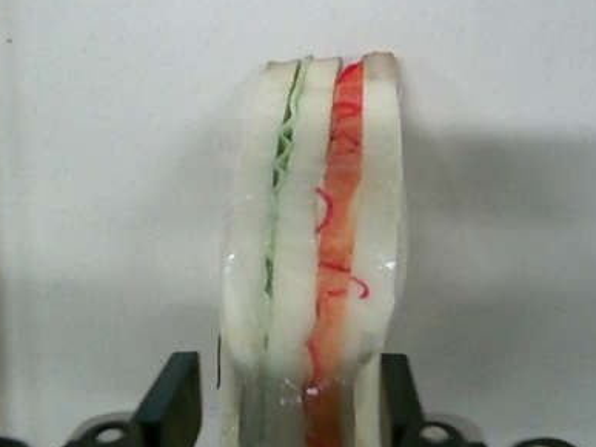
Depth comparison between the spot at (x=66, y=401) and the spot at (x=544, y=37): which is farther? the spot at (x=66, y=401)
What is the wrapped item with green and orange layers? It is a sandwich in clear plastic wrap.
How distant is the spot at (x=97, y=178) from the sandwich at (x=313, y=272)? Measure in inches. about 4.5 inches
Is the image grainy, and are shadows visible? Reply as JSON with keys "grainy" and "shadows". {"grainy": true, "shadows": true}
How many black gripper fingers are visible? There are two black gripper fingers visible.
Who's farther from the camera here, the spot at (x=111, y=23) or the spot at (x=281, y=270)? the spot at (x=111, y=23)
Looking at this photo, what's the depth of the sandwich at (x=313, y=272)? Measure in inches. about 6.2 inches
